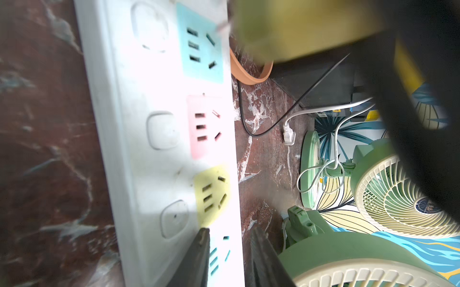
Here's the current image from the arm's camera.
TCP to the power strip along tool axis ... 1.9 cm.
the power strip offset left or right ... Left 3.2 cm.
Fingers up or down in cam image for the power strip ... Up.
